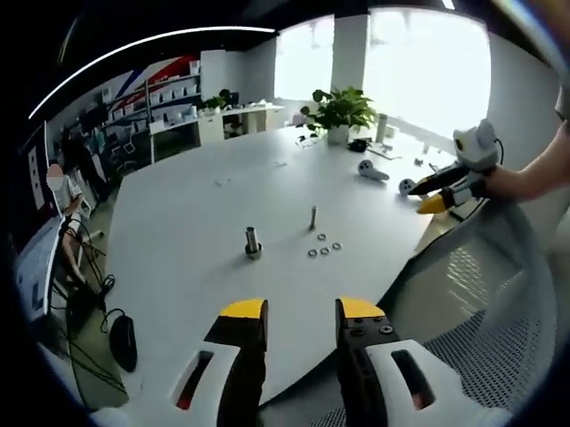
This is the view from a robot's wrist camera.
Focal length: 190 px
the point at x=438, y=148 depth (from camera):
71.8 in
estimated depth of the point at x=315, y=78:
111.4 in
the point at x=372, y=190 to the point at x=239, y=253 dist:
18.5 in
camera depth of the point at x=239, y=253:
14.6 in
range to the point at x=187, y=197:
21.2 in
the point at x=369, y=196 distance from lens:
22.6 in
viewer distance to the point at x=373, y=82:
81.0 in
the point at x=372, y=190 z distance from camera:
23.8 in
